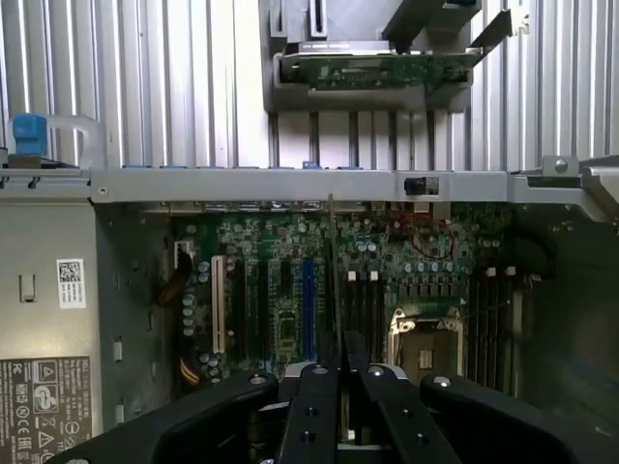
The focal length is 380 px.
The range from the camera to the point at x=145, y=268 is 27.9 cm.
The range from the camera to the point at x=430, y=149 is 39.2 cm.
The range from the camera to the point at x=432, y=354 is 37.7 cm.
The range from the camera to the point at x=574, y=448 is 7.2 cm.
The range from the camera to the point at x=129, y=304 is 24.6 cm.
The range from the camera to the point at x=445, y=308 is 37.6 cm.
